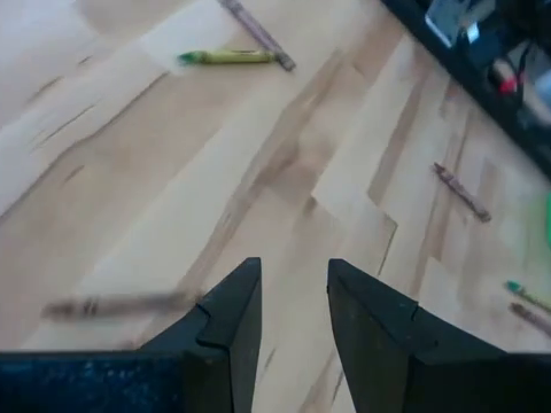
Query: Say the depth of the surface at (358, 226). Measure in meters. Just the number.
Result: 0.318
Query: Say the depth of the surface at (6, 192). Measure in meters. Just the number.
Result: 0.192
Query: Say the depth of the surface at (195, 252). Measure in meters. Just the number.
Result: 0.235
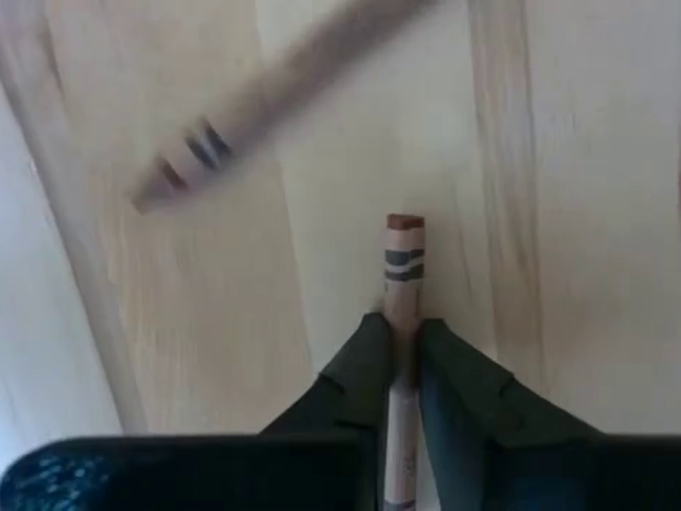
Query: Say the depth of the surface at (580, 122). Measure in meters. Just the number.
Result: 0.086
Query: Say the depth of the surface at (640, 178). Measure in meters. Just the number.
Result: 0.088
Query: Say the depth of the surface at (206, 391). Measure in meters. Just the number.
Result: 0.100
